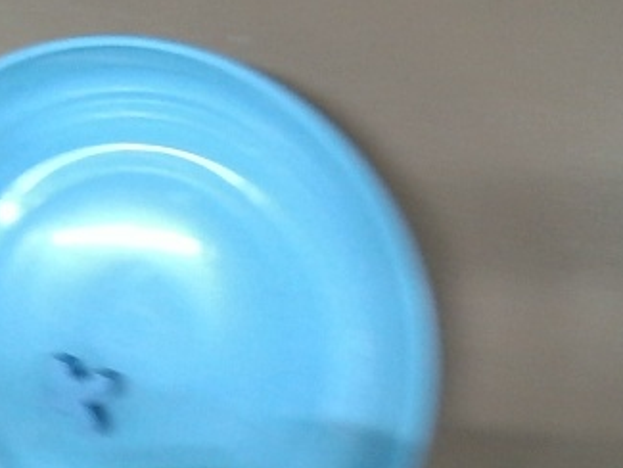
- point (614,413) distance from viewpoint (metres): 0.24
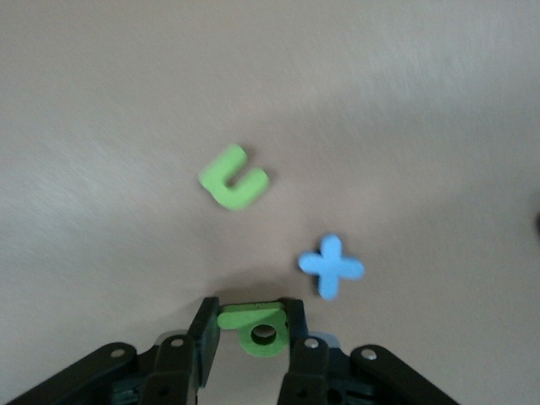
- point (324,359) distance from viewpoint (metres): 0.11
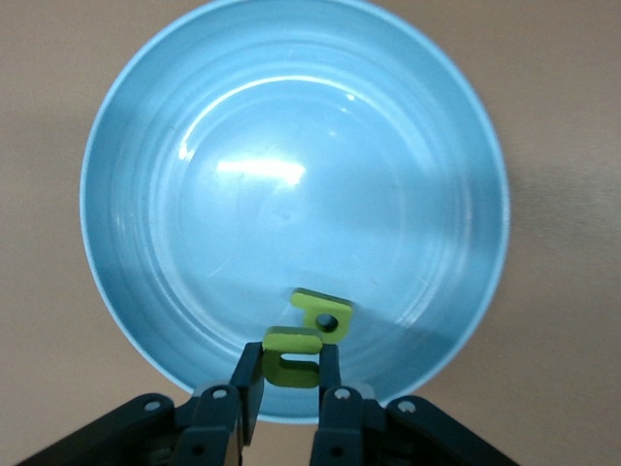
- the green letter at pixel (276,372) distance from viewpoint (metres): 0.16
